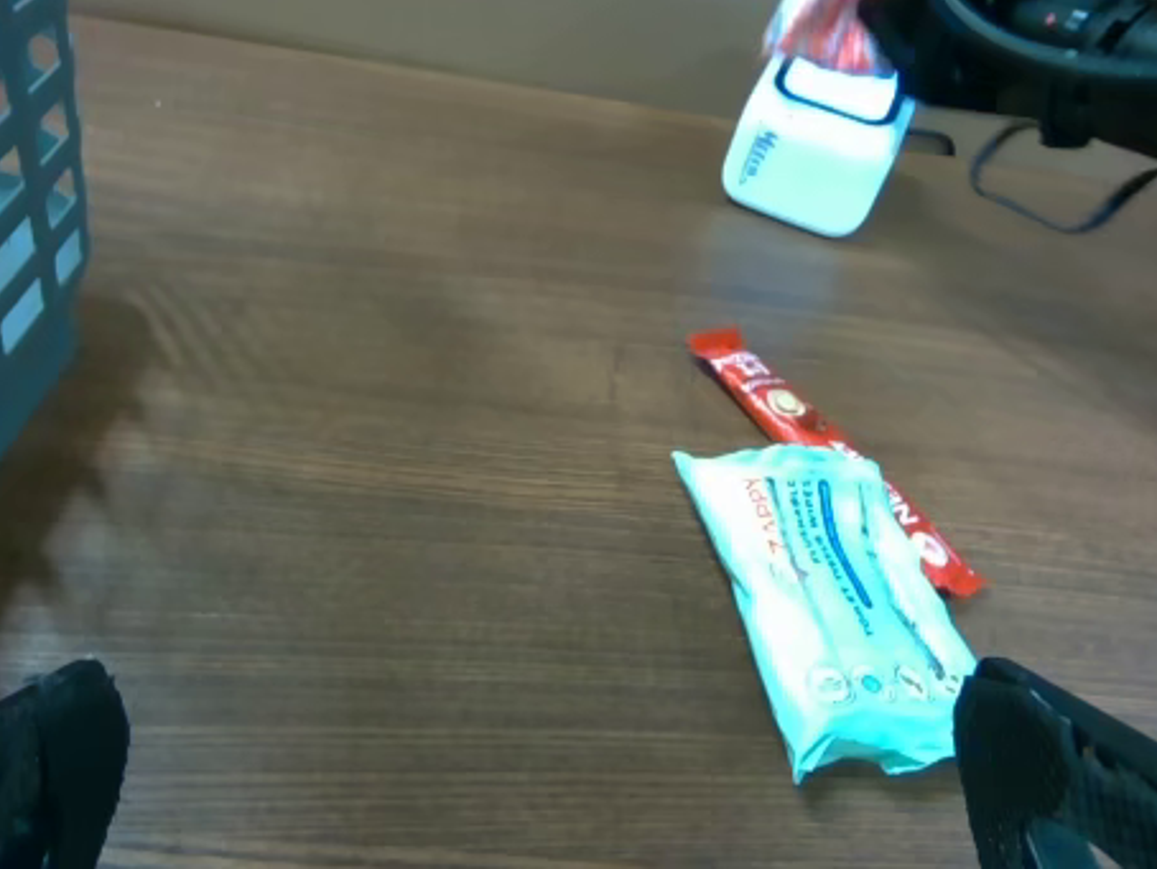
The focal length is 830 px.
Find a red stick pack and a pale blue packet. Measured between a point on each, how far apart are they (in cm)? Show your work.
Red stick pack: pixel (788, 419), depth ≈ 34.9 cm
Pale blue packet: pixel (862, 653), depth ≈ 25.4 cm
Offset across the image ≈ 7.2 cm
Depth offset = 34.9 - 25.4 = 9.5 cm
Straight-line distance = √(offset across the image² + depth offset²) = √(7.2² + 9.5²) = 11.9 cm
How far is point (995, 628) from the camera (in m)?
0.302
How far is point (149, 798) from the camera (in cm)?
21.2
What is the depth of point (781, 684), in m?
0.249
